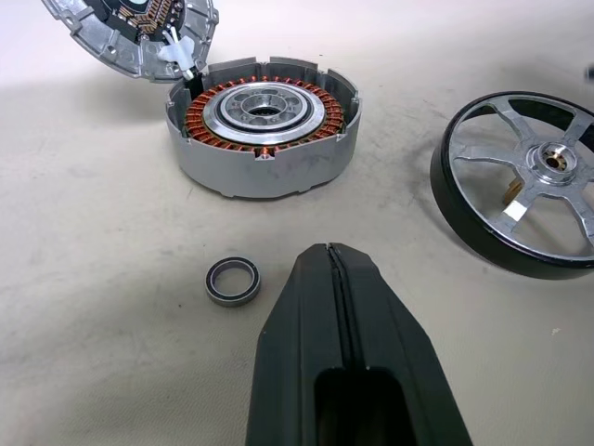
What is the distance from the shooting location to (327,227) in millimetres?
161

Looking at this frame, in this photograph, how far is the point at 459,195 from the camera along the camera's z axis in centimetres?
14.5

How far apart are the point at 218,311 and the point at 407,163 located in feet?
0.401

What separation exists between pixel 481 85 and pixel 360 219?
15.4 centimetres

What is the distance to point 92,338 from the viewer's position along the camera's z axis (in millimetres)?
121

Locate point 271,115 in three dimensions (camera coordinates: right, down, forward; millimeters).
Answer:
(-12, -52, 178)

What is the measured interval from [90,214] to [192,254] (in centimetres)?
5.4

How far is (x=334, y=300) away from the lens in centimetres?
7.0

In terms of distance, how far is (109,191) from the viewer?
172 mm

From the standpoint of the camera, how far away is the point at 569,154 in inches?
5.89

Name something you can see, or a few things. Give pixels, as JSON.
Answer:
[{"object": "small ring", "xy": [232, 280]}]

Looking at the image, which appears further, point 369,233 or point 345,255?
point 369,233

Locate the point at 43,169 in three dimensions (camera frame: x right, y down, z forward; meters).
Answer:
(-0.126, -0.027, 0.182)

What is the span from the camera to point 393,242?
0.156 m

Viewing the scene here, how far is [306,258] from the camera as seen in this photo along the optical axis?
0.284 feet

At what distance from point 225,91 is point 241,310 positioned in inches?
4.71

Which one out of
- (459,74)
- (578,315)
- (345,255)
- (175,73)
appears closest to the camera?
(345,255)

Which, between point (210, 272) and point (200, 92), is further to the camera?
point (200, 92)
